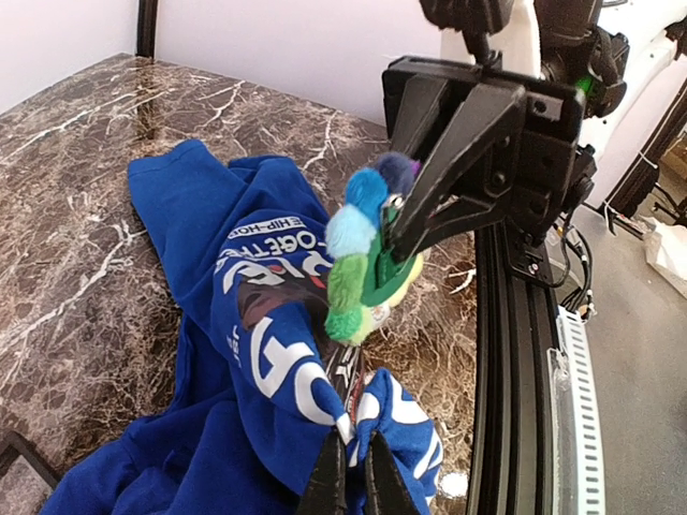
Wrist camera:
Which would the camera see as farther away: pixel <118, 466> or pixel <49, 231>?
pixel <49, 231>
How far is pixel <439, 223> from me, looking through this camera in centimeters?
14.3
What is the depth value of pixel <468, 418> in centimeters?
26.5
Estimate how far from the lens pixel <496, 362> is. (Unit: centimeters)
31.3
Which of pixel <227, 148> and pixel <193, 205> is at the front, depth-wise?
pixel <193, 205>
